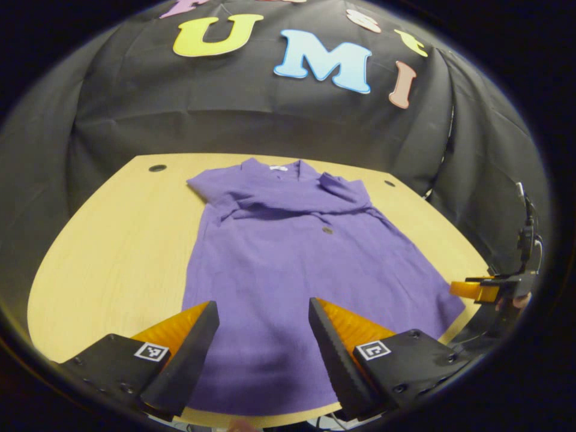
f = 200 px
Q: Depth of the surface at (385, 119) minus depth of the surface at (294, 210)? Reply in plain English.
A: Compared with the surface at (294, 210), the surface at (385, 119) is farther from the lens by 12.7 inches.
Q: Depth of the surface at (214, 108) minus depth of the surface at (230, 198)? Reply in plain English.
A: Compared with the surface at (230, 198), the surface at (214, 108) is farther from the lens by 8.3 inches.
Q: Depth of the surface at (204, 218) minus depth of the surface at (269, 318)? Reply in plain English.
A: Compared with the surface at (269, 318), the surface at (204, 218) is farther from the lens by 4.9 inches.
